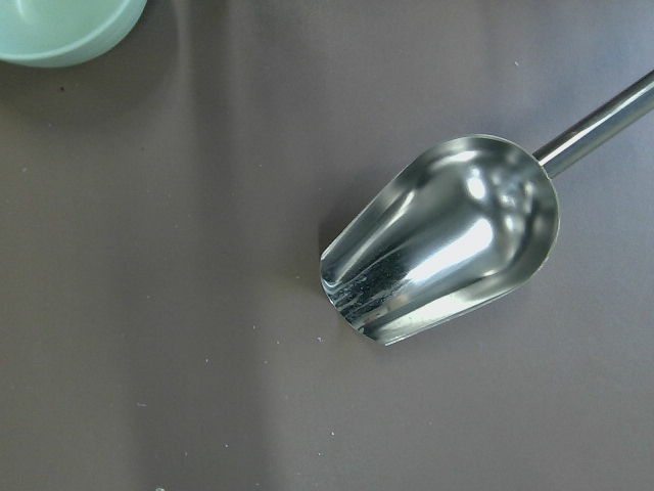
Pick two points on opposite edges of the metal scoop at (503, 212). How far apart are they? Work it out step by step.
Real span ≈ 8.9 cm
Endpoints: (467, 136), (533, 273)
Span in pixels = √((533 - 467)² + (273 - 136)²) = 152 px
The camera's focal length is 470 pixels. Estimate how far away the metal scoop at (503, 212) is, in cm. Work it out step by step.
Depth = focal length × real span / span in pixels = 470 × 8.9 / 152 = 27.5 cm
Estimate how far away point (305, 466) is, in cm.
31.1
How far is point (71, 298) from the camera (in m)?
0.308
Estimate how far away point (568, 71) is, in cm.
31.6
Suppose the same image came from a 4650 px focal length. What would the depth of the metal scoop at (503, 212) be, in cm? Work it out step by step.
Depth = focal length × real span / span in pixels = 4650 × 8.9 / 152 = 272.3 cm
